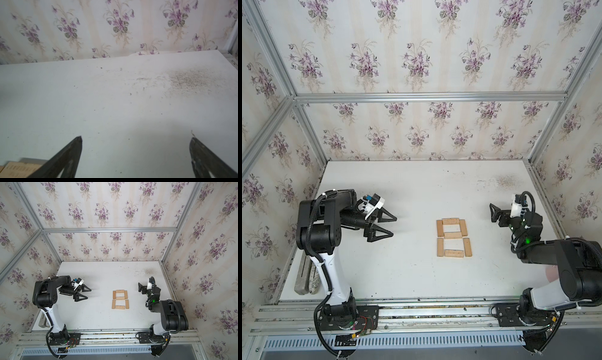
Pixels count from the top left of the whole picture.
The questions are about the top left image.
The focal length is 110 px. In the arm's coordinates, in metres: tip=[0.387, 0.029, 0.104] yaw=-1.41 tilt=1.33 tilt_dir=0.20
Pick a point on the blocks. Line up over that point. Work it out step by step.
Blocks: pixel (20, 169)
Going straight down, the gripper lands at: (143, 176)
Gap right in the image ≈ -0.219 m
Gap up in the image ≈ 0.010 m
Image right, in the arm's axes = (cos(yaw), sin(yaw)) = (cos(-1.41), sin(-1.41)) = (0.160, -0.987)
Image up, in the arm's axes = (-sin(yaw), cos(yaw)) = (0.987, 0.160)
Move = gap right · image right + gap up · image up = -0.219 · (0.160, -0.987) + 0.010 · (0.987, 0.160) = (-0.025, 0.218) m
New position = tip + move = (0.387, 0.029) + (-0.025, 0.218) = (0.362, 0.247) m
Length of the move = √((-0.025)² + 0.218²) = 0.219 m
Already lined up (within 0.02 m)? 0.219 ≥ 0.02, so no
